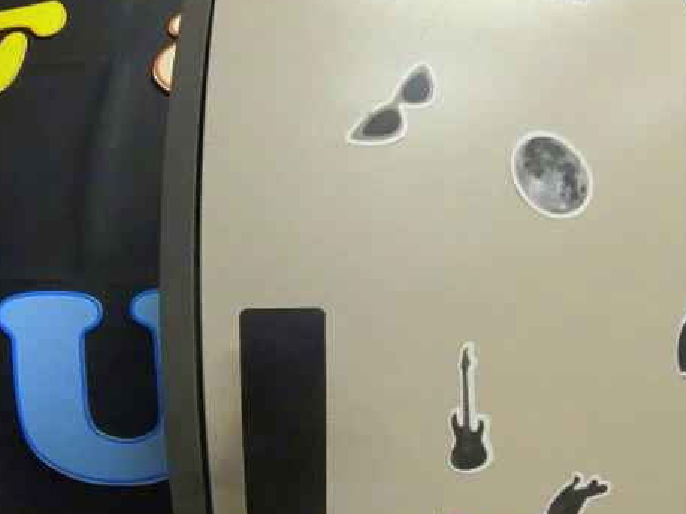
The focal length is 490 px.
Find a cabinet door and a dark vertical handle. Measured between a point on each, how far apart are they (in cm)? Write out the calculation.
Cabinet door: at (480, 363), depth ≈ 21.1 cm
Dark vertical handle: at (283, 460), depth ≈ 20.5 cm
Difference across the image ≈ 10.0 cm
Depth difference = 21.1 - 20.5 = 0.6 cm
Total distance = sqrt(difference across the image^2 + depth difference^2) = sqrt(10.0^2 + 0.6^2) = 10.0 cm
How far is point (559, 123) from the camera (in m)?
0.215
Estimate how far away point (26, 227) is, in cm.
65.8
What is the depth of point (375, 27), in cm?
21.1
